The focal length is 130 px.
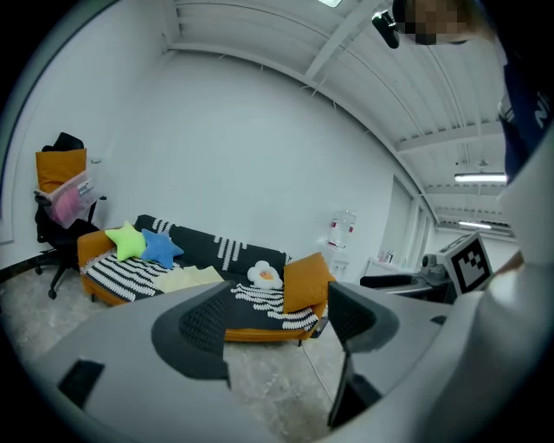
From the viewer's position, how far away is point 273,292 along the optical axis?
947 mm

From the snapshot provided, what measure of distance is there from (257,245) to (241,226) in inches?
10.07

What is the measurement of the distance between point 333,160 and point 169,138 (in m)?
1.88

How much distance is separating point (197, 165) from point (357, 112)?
2185mm

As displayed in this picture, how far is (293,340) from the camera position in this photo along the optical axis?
0.75m

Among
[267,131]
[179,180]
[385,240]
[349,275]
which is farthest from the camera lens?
[385,240]

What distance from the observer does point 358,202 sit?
5.652 ft

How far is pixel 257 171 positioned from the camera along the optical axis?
49.18 inches

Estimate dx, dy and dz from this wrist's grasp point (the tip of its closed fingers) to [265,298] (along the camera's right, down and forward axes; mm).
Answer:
(-108, 497, 745)

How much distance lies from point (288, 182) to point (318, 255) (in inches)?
31.74

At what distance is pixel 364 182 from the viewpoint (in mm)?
1745

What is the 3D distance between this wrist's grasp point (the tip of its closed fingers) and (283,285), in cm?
108.4

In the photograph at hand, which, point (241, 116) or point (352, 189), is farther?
point (352, 189)

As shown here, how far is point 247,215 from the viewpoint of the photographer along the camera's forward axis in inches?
49.30

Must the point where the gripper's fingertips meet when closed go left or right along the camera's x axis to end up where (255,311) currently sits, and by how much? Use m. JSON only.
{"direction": "left", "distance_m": 0.152}

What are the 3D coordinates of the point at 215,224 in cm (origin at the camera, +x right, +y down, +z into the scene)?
(-60.5, 3.0, 115.9)

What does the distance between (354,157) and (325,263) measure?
1617 millimetres

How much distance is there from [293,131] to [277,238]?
122.9 centimetres

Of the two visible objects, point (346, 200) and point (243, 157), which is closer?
point (243, 157)

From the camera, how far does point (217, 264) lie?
1076 mm

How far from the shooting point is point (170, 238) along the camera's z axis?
0.95 m

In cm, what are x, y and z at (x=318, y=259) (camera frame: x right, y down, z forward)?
(33.3, 32.5, 107.4)

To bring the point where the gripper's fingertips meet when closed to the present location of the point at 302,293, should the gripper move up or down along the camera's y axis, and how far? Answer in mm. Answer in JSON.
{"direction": "down", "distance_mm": 425}

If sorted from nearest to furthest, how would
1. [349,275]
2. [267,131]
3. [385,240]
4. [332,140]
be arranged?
[267,131], [332,140], [349,275], [385,240]

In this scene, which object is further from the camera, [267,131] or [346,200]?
[346,200]

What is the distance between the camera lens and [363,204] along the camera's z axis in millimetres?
1765

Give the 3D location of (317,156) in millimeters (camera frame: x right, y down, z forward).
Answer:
(457, -789, 1451)
